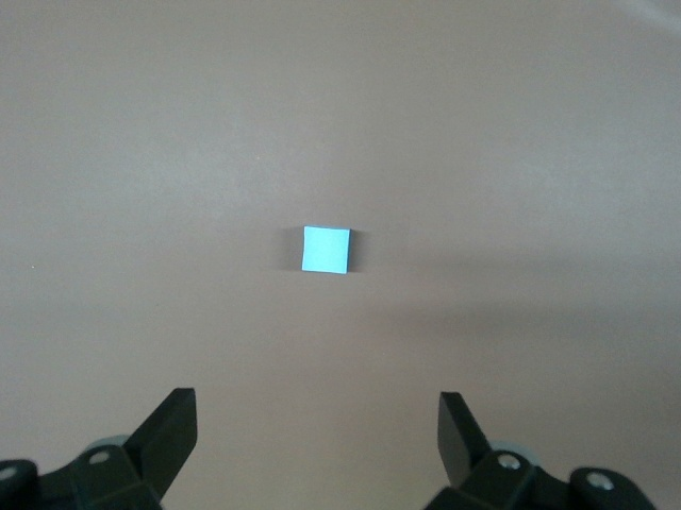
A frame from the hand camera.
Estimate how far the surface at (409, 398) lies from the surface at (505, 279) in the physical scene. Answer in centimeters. 23.5 centimeters
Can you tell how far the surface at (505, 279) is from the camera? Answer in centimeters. 61.6 centimeters
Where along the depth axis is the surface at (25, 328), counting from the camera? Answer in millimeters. 637 millimeters
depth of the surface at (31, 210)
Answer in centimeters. 61.6 centimeters
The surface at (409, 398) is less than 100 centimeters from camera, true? Yes
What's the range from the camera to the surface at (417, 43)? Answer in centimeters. 57.9 centimeters
